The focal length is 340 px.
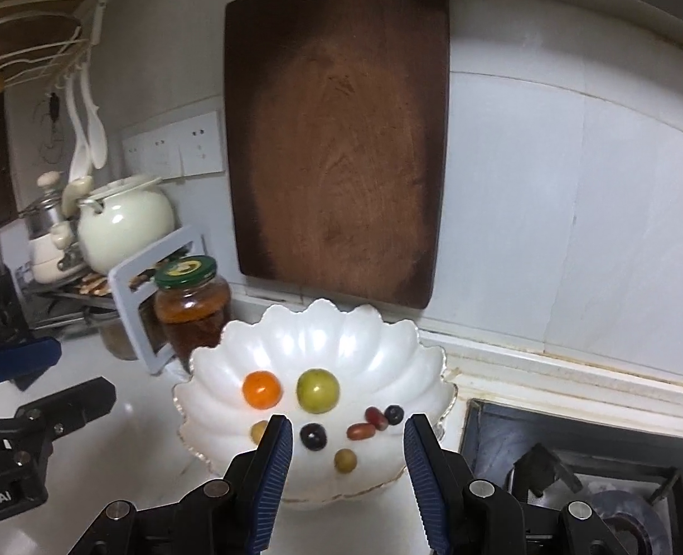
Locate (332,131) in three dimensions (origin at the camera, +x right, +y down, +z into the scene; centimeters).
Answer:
(-1.1, -15.8, 34.7)

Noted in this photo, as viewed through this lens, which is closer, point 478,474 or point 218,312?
point 478,474

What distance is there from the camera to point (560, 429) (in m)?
0.309

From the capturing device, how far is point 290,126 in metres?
0.363

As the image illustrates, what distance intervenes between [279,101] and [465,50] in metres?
0.210

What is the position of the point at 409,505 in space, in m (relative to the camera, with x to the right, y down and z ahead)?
(0.062, 0.203, 0.256)

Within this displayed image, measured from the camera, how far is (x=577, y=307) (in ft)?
1.098

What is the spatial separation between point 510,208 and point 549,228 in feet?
0.157

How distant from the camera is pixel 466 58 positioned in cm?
28.2

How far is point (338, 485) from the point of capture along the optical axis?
0.871 ft

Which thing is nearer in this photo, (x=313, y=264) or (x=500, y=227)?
(x=500, y=227)

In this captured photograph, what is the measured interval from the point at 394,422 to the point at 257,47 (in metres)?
0.454

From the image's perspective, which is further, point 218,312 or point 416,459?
point 218,312

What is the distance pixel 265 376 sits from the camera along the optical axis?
1.192 ft

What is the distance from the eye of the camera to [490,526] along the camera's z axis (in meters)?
0.054

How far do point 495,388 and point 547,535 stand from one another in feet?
1.223

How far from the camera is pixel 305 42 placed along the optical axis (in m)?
0.312
